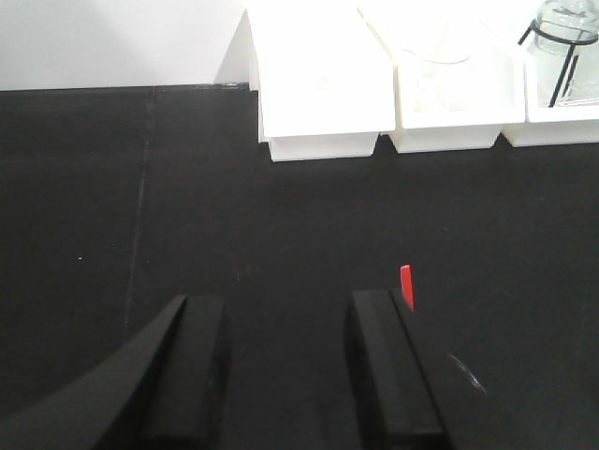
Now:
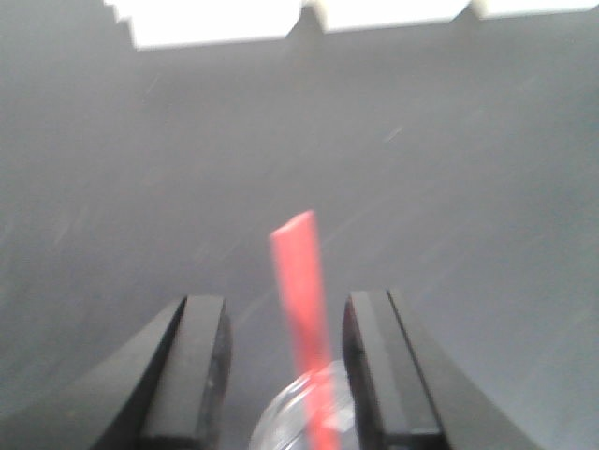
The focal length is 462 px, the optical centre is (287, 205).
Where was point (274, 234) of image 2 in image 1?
hidden
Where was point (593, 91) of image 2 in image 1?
[598, 203]
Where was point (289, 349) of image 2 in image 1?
hidden
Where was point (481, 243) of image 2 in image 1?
[512, 302]
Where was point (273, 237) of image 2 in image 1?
hidden
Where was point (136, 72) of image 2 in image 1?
[272, 176]
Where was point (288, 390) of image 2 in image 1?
hidden
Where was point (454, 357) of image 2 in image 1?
[492, 370]
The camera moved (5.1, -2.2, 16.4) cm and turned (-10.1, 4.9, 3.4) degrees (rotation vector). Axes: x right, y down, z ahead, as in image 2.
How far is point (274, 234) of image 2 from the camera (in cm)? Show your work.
In image 1: hidden, so can't triangulate
Depth by eye ≈ 27.9 cm
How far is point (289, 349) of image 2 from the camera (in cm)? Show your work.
In image 1: hidden, so can't triangulate
Depth by eye ≈ 23.6 cm
